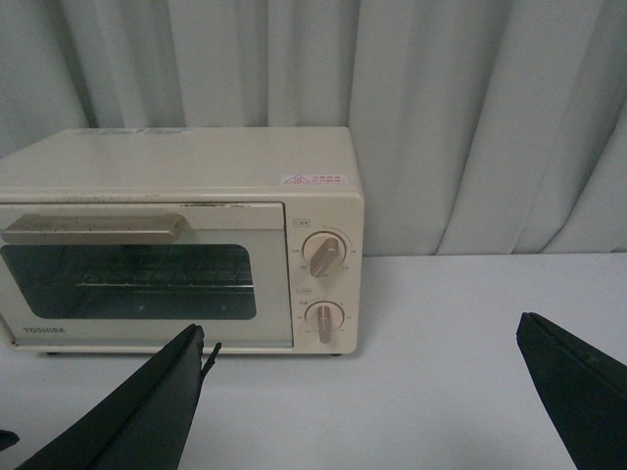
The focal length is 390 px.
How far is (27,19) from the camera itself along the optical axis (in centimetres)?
41.4

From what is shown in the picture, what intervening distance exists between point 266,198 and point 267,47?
21.7 centimetres

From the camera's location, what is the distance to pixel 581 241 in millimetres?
582

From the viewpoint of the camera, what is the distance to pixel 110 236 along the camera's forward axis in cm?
29.0

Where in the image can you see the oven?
(176,176)

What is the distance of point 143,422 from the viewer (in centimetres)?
7.1

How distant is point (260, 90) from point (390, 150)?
175 mm

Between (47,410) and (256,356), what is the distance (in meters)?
0.203

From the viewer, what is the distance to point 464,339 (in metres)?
0.452

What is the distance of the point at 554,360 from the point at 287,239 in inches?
9.85

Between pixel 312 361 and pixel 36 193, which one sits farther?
pixel 312 361

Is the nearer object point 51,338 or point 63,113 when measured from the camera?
point 51,338

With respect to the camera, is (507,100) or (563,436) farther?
(507,100)

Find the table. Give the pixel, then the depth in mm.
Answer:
(470, 323), 475 mm

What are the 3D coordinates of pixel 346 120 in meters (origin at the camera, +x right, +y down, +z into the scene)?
(0.040, -0.146, 0.478)

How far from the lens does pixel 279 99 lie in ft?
1.489

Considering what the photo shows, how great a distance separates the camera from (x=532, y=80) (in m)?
0.419

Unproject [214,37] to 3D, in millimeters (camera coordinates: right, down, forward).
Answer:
(-107, -216, 413)

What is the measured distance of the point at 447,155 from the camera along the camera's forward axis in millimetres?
500
